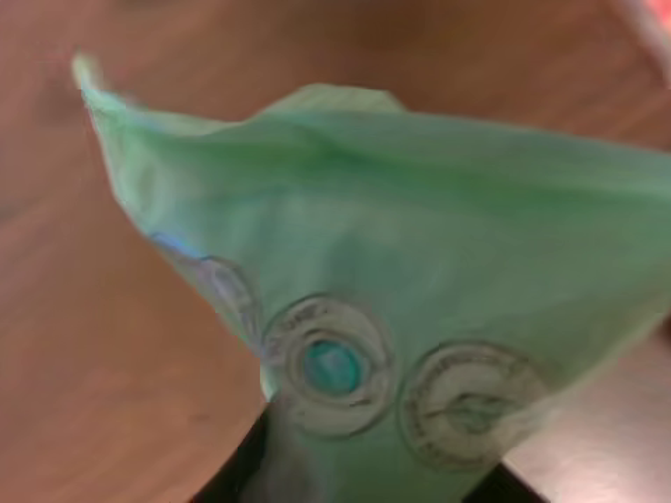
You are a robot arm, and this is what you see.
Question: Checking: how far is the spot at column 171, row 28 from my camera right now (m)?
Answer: ~0.248 meters

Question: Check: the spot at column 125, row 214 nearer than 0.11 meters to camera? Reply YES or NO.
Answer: NO

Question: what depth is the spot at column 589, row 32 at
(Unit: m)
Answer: ~0.194 meters

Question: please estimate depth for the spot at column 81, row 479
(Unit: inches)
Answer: ~12.1 inches

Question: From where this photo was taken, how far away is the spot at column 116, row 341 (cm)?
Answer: ~28.4 centimeters

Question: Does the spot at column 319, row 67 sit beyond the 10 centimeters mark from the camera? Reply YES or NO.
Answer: YES

